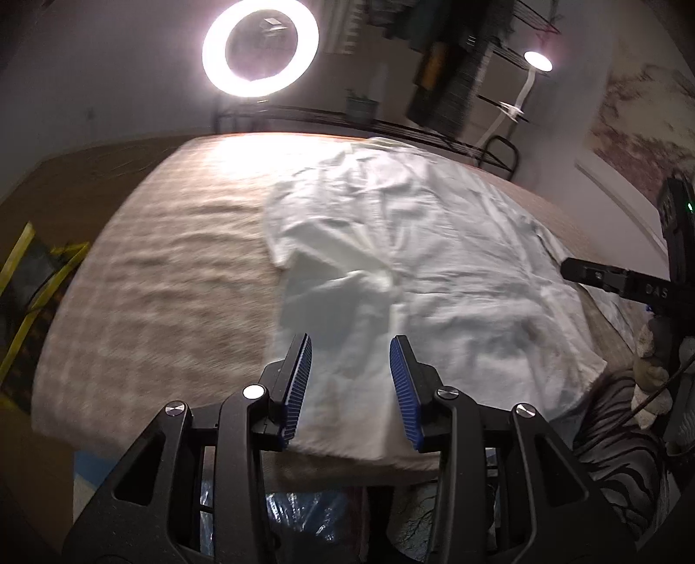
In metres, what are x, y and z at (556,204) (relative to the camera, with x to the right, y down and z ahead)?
(1.192, -0.402, 1.147)

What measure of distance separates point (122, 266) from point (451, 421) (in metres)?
0.33

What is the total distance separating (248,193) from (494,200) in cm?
46.7

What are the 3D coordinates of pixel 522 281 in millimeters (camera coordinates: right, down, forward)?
(240, 10, 313)

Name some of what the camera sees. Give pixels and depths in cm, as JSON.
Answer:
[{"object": "beige checked cloth", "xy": [151, 281], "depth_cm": 21.4}]

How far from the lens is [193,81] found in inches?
42.18

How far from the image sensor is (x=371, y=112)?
100.7 centimetres

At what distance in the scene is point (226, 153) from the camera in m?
0.44

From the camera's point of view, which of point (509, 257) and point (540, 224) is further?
point (540, 224)

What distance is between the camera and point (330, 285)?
0.747 ft

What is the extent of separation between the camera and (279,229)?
11.59 inches

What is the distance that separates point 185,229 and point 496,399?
14.45 inches

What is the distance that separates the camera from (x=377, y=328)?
0.21 m

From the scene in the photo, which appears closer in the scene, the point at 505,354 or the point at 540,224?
the point at 505,354

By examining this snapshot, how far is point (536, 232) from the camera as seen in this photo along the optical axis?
42.5cm

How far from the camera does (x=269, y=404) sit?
0.238 feet

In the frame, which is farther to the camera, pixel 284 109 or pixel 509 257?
pixel 284 109

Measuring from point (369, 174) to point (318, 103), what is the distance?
1.19 metres
